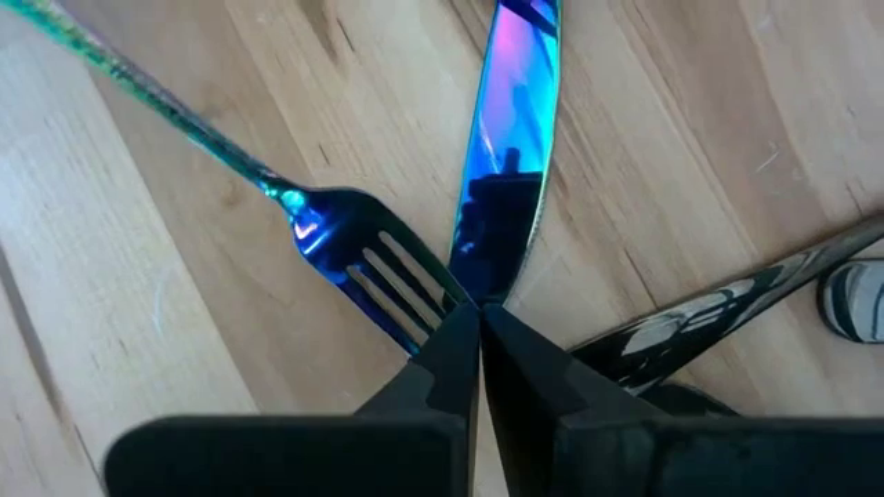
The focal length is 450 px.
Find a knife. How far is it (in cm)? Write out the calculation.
Position in the image: (514, 115)
Edges: (469, 143), (549, 157)
Span in pixels = sqrt((549 - 469)^2 + (157 - 143)^2) = 81 px
True span: about 2.0 cm
Distance from the camera = focal length * true span / span in pixels = 450 * 2.0 / 81 = 11.1 cm
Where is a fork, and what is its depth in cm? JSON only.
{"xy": [363, 249], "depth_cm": 11.2}
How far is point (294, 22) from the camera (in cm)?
11.7
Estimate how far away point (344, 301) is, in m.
0.118
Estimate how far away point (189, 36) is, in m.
0.121
